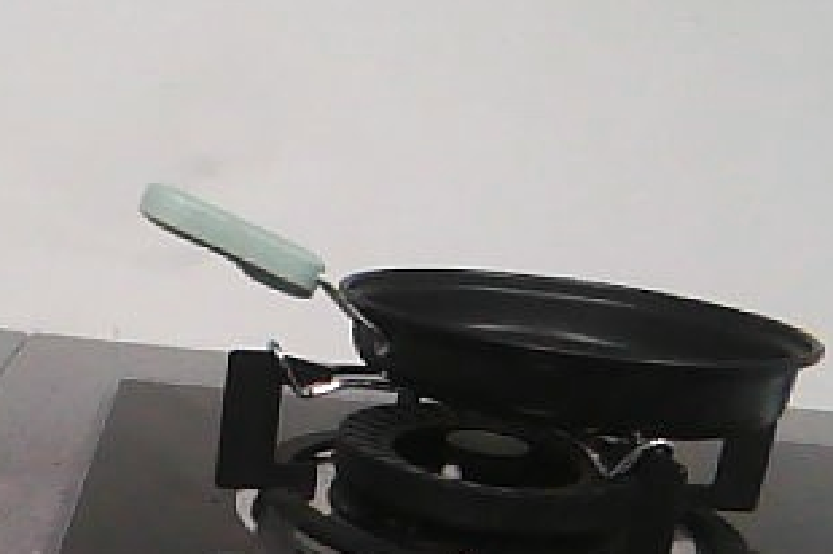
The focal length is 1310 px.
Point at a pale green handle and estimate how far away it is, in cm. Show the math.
Pixel: (272, 259)
Edge pixels: (143, 195), (318, 283)
Size in the image = sqrt((318 - 143)^2 + (283 - 195)^2) = 196 px
Real size ≈ 6.4 cm
Depth = focal length * real size / size in the image = 1310 * 6.4 / 196 = 42.8 cm
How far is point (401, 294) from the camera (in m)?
0.534
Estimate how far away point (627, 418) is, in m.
0.400
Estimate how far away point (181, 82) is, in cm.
71.7
